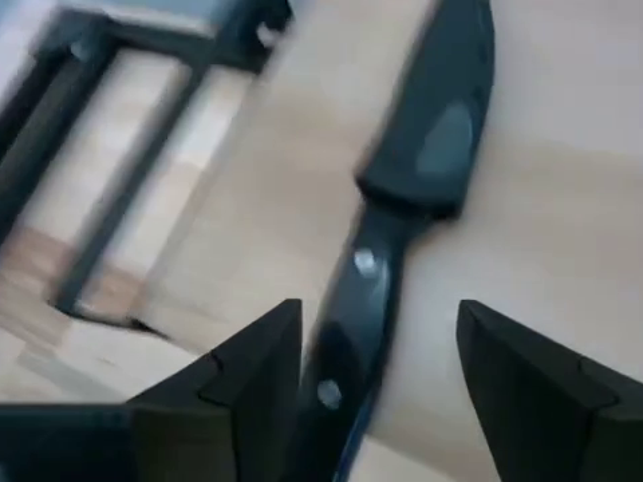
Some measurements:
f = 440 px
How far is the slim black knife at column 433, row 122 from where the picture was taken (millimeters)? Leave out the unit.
132
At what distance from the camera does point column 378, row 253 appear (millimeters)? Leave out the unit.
124
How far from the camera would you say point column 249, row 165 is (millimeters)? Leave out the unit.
162
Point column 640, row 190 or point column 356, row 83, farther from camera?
point column 356, row 83
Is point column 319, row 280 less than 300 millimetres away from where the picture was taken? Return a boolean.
true
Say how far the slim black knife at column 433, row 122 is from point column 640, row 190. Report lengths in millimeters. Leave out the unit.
63
